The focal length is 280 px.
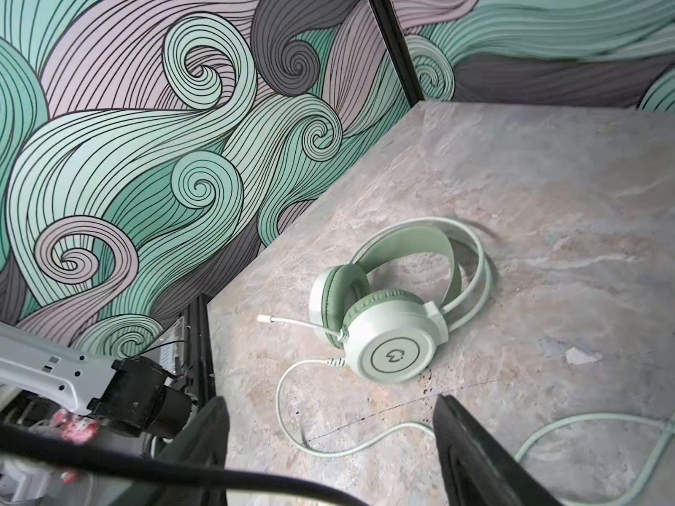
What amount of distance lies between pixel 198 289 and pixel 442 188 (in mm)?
620

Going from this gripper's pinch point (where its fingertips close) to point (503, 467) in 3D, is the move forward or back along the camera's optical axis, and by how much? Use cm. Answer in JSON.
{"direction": "back", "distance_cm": 3.6}

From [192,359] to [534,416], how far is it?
0.569 metres

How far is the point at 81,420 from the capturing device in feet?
1.955

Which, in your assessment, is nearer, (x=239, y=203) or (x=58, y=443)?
(x=58, y=443)

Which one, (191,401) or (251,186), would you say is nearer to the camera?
(191,401)

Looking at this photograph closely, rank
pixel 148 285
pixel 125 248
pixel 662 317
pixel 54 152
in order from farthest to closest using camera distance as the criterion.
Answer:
pixel 148 285
pixel 125 248
pixel 54 152
pixel 662 317

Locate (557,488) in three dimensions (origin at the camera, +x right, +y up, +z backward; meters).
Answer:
(0.167, -0.168, -0.223)

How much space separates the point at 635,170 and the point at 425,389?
335 millimetres

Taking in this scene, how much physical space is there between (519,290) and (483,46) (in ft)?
1.450

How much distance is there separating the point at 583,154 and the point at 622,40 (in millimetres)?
136

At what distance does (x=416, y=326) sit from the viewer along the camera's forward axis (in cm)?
27.9

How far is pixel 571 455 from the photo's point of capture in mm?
229

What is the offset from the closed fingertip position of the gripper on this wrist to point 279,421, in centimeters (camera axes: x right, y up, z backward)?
(-7.5, -16.3, -28.9)

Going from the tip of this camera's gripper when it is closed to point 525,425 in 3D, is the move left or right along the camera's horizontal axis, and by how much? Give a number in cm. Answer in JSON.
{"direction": "right", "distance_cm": 16.6}

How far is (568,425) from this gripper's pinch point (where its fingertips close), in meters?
0.255

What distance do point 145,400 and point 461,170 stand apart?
586 millimetres

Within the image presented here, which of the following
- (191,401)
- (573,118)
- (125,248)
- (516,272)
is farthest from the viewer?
(125,248)

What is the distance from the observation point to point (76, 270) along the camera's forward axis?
1.959ft

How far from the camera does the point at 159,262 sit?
2.172ft

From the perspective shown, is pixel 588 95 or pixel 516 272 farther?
pixel 588 95

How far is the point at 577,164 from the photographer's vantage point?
1.240 ft

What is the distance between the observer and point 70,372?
0.346 meters

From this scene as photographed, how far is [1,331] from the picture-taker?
0.313 metres

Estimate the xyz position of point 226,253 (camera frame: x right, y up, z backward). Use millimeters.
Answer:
(-284, 0, -722)

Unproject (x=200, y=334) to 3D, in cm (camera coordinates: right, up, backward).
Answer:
(-30.4, -16.8, -62.5)

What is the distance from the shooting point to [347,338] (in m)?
0.295
